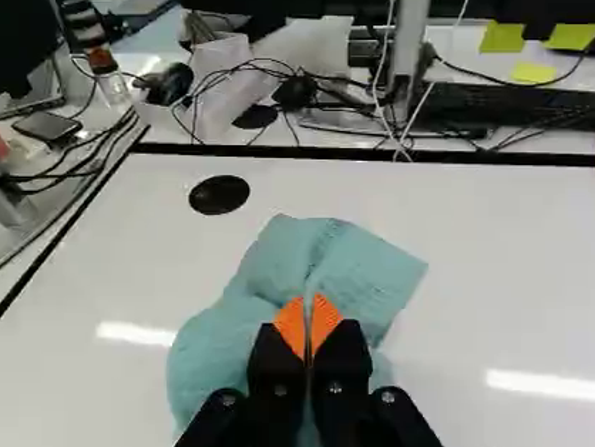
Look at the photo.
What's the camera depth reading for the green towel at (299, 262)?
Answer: I'd say 8.2 inches.
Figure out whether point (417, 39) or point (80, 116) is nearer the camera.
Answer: Point (417, 39) is closer.
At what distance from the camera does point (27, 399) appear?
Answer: 11.5 inches.
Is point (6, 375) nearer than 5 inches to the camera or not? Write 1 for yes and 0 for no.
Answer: 0
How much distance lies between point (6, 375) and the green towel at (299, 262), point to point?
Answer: 12.5 inches or so.
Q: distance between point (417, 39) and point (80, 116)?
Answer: Estimated: 28.2 inches.
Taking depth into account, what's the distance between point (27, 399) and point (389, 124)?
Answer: It comes to 22.5 inches.
